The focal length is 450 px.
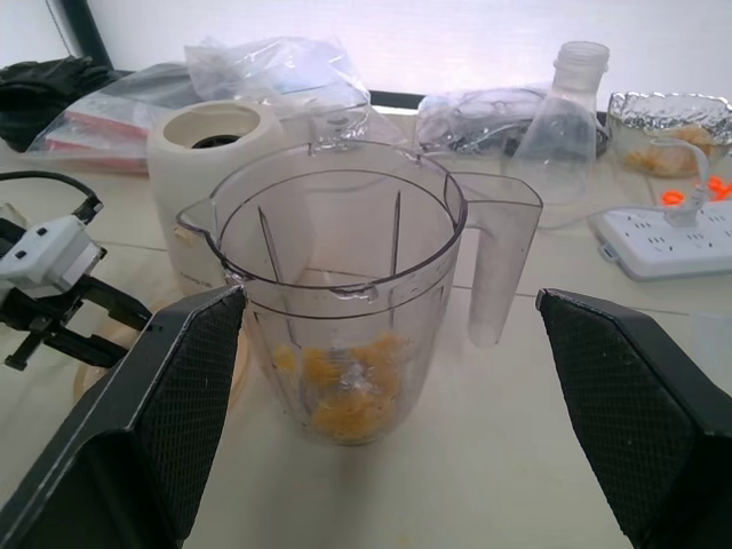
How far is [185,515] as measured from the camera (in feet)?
0.221

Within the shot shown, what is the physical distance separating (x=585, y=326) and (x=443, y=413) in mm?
276

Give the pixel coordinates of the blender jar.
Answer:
(342, 309)

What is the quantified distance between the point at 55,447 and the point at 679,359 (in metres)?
0.085

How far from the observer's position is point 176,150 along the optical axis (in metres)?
0.348

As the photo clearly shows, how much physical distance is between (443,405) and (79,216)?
11.44 inches

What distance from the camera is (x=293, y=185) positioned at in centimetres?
28.2

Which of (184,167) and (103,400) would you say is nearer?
(103,400)

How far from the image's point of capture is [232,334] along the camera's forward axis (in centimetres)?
9.3

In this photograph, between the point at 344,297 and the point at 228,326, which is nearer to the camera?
the point at 228,326

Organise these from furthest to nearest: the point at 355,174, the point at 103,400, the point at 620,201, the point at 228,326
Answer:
the point at 620,201 → the point at 355,174 → the point at 228,326 → the point at 103,400

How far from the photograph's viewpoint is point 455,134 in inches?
24.40

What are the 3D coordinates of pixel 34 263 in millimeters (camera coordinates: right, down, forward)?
(-190, -6, 263)

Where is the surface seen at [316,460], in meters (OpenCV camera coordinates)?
(-0.030, 0.131, 0.316)

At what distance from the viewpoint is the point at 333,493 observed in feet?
0.983

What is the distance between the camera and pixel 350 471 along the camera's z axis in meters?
0.311

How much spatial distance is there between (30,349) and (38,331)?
1.9 cm

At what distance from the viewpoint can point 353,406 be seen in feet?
0.912
